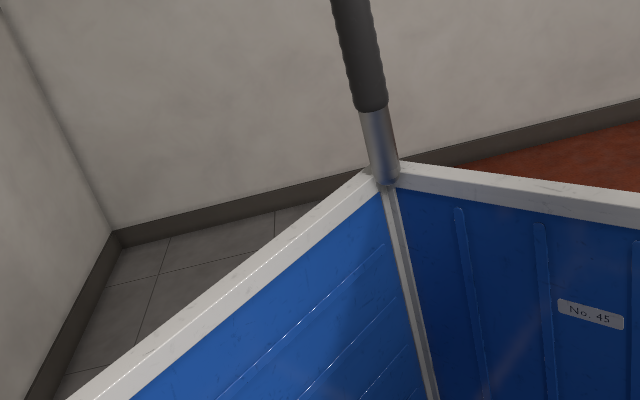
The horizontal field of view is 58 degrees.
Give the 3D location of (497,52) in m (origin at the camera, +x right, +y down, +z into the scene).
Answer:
(0.583, -0.484, 1.881)

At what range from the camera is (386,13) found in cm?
180.4

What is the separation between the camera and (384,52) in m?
1.861

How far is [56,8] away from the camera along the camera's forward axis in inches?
68.66

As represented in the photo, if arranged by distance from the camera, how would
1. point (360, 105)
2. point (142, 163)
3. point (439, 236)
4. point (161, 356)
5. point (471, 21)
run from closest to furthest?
point (161, 356)
point (360, 105)
point (439, 236)
point (471, 21)
point (142, 163)

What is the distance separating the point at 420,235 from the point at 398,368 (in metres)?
0.193

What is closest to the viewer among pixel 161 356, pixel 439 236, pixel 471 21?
pixel 161 356

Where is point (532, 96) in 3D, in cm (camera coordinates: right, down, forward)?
(72.6, -35.4, 195.8)

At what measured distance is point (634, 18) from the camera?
1.854 meters

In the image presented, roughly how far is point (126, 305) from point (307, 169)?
2.472 ft

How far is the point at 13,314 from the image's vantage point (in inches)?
56.67

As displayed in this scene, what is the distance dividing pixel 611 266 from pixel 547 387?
0.656 ft

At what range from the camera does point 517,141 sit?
202.0cm

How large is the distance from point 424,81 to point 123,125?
1.020m

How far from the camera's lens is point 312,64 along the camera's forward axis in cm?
186.6

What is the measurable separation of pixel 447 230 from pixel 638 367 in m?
0.222

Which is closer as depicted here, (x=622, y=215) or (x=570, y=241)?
(x=622, y=215)

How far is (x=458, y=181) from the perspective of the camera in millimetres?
576

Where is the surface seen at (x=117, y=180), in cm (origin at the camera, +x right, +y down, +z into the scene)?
(-71.3, -6.9, 201.8)

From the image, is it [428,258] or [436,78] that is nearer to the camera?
[428,258]

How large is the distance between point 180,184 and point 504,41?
1.202 meters

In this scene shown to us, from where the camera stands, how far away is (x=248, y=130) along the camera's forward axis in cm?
195.9

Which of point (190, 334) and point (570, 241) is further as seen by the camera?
point (570, 241)
